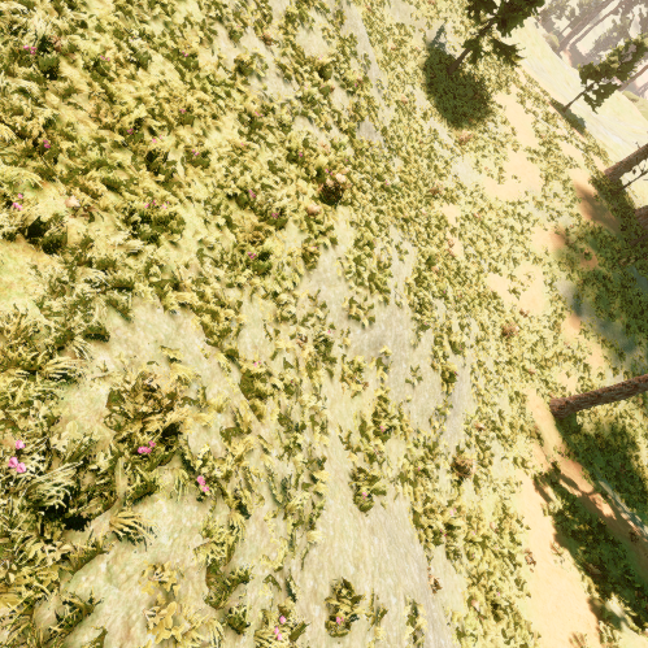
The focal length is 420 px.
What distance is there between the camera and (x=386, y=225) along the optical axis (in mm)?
11636

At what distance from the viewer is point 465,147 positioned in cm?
2315

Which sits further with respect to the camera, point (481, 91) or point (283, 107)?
point (481, 91)

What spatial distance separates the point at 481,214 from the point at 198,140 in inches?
714

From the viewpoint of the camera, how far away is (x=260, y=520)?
4591 mm

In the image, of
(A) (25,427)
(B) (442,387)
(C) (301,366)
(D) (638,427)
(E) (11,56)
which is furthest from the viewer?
(D) (638,427)

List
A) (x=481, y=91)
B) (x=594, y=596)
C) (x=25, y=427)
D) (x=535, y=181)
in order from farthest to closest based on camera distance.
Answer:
(x=481, y=91)
(x=535, y=181)
(x=594, y=596)
(x=25, y=427)

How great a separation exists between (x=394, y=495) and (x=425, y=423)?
298 cm

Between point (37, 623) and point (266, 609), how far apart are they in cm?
234

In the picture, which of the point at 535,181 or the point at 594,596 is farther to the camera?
the point at 535,181

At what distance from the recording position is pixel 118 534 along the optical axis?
10.2 ft

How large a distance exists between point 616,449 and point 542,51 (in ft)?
134

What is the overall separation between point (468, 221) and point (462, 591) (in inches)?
625

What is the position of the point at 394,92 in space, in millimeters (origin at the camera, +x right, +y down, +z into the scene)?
(3313, -10998, 18983)

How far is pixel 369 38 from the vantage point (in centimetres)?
1712

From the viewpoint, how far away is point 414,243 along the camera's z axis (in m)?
14.0

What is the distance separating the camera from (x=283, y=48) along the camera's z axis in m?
10.4

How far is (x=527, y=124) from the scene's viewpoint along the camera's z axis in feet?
85.9

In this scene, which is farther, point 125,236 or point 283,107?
point 283,107

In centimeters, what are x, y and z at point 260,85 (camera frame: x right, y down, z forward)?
(-148, -555, 918)

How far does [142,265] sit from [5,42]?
3046mm

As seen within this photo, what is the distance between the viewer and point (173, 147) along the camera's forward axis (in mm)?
6320

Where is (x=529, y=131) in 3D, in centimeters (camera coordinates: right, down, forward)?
(1298, -1225, 2578)
